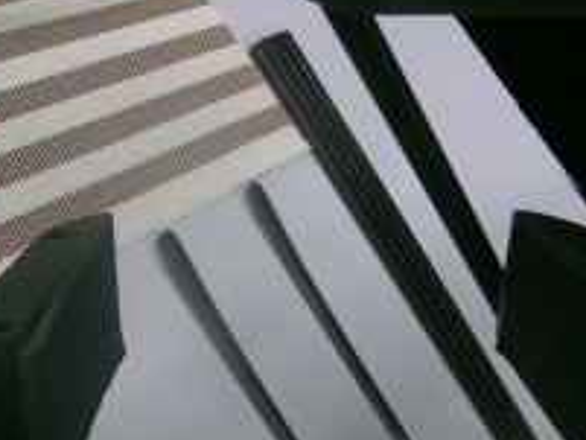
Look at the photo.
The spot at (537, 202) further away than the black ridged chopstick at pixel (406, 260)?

yes

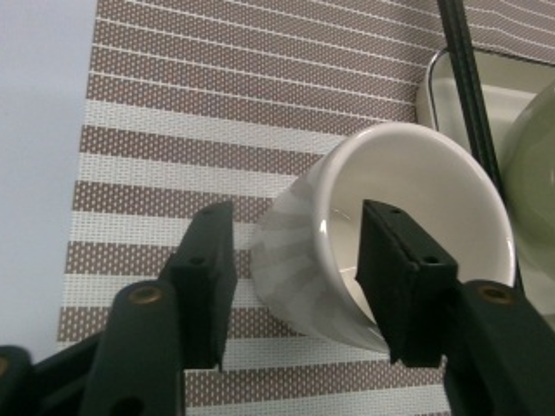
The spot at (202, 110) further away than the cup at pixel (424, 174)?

yes

